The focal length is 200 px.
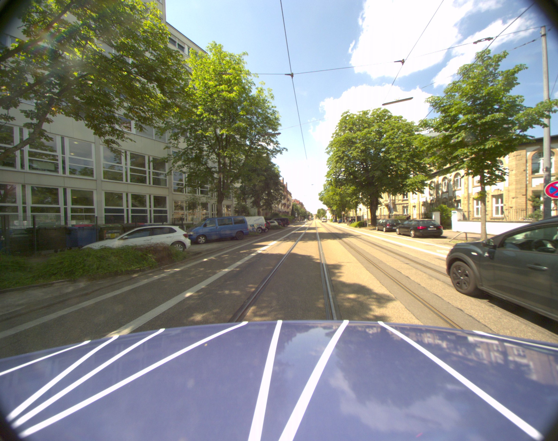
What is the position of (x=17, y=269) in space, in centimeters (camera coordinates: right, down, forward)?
(-710, 126, 530)

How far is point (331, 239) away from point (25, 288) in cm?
1480

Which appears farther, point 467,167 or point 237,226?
point 237,226

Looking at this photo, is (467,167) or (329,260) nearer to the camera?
(329,260)

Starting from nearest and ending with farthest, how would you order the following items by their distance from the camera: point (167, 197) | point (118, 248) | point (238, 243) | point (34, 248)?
point (118, 248)
point (34, 248)
point (238, 243)
point (167, 197)

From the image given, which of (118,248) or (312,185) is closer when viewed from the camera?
(118,248)

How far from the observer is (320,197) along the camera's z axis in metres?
74.0

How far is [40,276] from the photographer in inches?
206

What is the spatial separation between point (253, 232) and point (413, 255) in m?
14.0

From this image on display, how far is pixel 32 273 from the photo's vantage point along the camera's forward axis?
18.5 feet

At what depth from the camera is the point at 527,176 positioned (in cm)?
1762

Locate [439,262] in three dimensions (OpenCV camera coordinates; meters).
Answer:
(5.80, 1.43, 7.14)

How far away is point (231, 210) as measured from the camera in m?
33.6

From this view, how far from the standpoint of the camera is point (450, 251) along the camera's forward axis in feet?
31.2

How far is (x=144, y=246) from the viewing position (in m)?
8.33

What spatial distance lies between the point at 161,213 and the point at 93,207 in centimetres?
497

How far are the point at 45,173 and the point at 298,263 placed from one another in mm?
18898

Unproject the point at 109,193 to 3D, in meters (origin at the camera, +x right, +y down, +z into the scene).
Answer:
(-14.20, -2.41, 16.28)

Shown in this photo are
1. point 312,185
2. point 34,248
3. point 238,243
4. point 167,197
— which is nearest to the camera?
point 34,248

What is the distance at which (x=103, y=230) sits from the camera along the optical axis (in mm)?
12049

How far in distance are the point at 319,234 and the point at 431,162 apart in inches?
438

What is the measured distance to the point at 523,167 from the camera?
1768cm

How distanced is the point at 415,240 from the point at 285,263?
12090 mm
